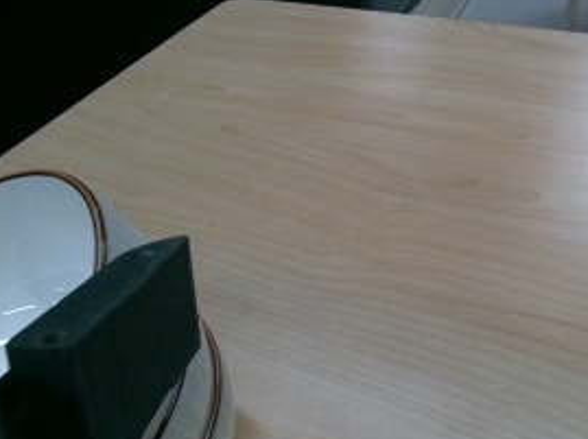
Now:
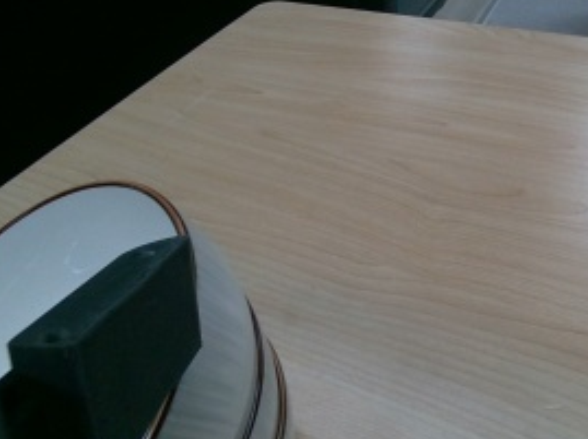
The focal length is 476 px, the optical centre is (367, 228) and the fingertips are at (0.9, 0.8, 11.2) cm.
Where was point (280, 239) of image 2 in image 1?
[237, 232]
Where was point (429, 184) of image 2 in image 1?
[386, 175]
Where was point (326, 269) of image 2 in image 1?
[281, 260]
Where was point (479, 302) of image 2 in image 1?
[429, 288]
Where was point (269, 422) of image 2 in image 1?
[200, 405]
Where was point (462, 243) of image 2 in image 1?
[415, 232]
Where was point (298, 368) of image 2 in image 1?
[250, 357]
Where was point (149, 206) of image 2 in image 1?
[71, 194]
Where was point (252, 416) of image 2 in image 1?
[175, 396]
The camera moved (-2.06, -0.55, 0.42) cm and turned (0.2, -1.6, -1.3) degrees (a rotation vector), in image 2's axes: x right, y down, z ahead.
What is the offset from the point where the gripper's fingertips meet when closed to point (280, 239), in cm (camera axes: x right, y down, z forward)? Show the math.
Same point in image 1: (237, 232)
Lens distortion: small
Without the rotation = (237, 232) rotated by (-0.2, 1.6, 1.3) degrees = (251, 231)
Parallax in x = 251 - 280 = -29 px
Pixels from centre = 251 - 367 = -116 px
Depth = (focal length * move right - pixels from centre * move ahead) / parallax = (476 * (-2.06) - (-116) * 0.42) / (-29) = (-980.56 - (-48.72)) / (-29) = -931.84 / (-29) = 32.1 cm
Right of the camera = (x - centre x) * depth / focal length = (280 - 367) * 32.1 / 476 = -5.9 cm
Down from the camera = (y - centre y) * depth / focal length = (239 - 228) * 32.1 / 476 = 0.7 cm
From the fingertips = (right, down, depth) - fingertips = (-5.9, 0.7, 32.1) - (0.9, 0.8, 11.2) = (-6.8, -0.1, 20.9) cm
Is that point where the fingertips would close? no
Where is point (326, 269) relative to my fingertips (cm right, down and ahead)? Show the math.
Same point in image 1: (281, 260)
Lens distortion: small
Without the rotation = (281, 260) rotated by (-0.2, 1.6, 1.3) degrees = (294, 260)
Parallax in x = 294 - 326 = -32 px
Pixels from centre = 294 - 367 = -73 px
Depth = (focal length * move right - pixels from centre * move ahead) / parallax = (476 * (-2.06) - (-73) * 0.42) / (-32) = (-980.56 - (-30.66)) / (-32) = -949.9 / (-32) = 29.7 cm
Right of the camera = (x - centre x) * depth / focal length = (326 - 367) * 29.7 / 476 = -2.6 cm
Down from the camera = (y - centre y) * depth / focal length = (269 - 228) * 29.7 / 476 = 2.6 cm
From the fingertips = (right, down, depth) - fingertips = (-2.6, 2.6, 29.7) - (0.9, 0.8, 11.2) = (-3.5, 1.8, 18.5) cm
Is that point where the fingertips would close? no
